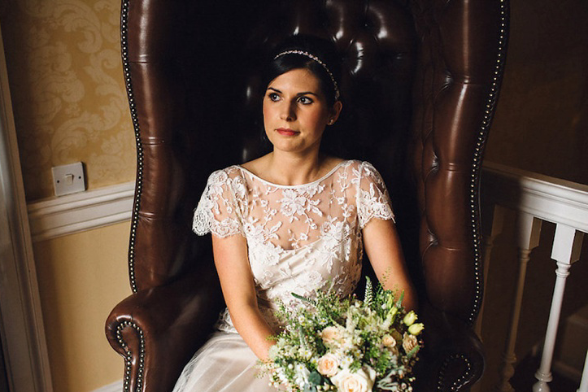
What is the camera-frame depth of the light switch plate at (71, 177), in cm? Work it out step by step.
Opposite edges: (52, 182), (85, 176)
True span across the view ≈ 12.6 cm
Span in pixels = √((85 − 52)² + (182 − 176)²) = 34 px
Focal length ≈ 560 px
Distance = focal length × true span ÷ span in pixels = 560 × 12.6 ÷ 34 = 207.5 cm
